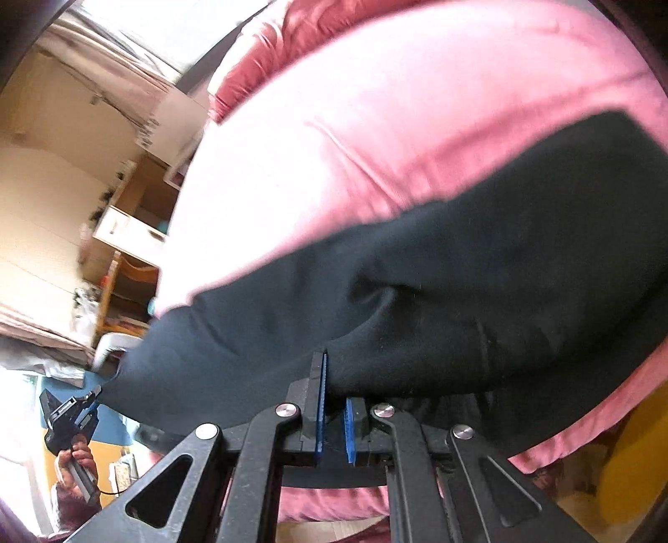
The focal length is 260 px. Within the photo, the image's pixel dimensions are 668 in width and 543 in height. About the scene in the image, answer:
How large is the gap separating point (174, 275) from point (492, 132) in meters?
0.613

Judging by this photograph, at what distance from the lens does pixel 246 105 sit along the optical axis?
744 mm

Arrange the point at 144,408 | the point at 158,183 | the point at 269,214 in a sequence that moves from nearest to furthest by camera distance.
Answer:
the point at 144,408, the point at 269,214, the point at 158,183

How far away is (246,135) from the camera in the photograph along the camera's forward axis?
21.53 inches

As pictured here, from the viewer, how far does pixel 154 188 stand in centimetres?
165.0

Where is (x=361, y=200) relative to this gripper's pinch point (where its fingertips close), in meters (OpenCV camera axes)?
(0.029, -0.126, 0.112)

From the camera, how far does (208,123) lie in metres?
1.268

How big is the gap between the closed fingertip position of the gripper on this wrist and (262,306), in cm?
9.5

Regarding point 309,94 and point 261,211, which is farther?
point 309,94

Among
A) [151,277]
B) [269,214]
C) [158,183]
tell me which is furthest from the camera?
[158,183]

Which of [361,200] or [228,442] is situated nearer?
[228,442]

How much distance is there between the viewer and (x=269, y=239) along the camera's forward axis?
305mm

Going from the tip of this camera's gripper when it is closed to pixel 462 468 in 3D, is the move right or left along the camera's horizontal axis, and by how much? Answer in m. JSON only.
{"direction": "right", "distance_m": 0.032}

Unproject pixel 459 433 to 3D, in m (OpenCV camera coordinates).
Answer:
(0.038, 0.042, 0.060)

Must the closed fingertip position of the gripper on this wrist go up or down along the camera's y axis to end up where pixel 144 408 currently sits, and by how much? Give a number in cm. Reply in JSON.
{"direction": "down", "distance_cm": 7.8}

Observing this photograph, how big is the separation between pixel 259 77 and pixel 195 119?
0.964 m

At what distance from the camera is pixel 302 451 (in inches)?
2.47

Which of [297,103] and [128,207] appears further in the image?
[128,207]

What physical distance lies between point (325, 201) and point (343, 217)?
38 millimetres

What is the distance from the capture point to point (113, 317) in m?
1.038

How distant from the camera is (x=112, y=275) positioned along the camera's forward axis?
0.991m

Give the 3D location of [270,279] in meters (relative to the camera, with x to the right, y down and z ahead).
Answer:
(-0.050, -0.010, 0.209)

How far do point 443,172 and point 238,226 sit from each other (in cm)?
29.5

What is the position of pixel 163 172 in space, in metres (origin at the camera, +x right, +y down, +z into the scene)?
(-1.336, -0.955, 1.587)

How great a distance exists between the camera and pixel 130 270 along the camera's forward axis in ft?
3.783

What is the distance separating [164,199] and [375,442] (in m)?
2.350

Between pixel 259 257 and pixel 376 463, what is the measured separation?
0.277m
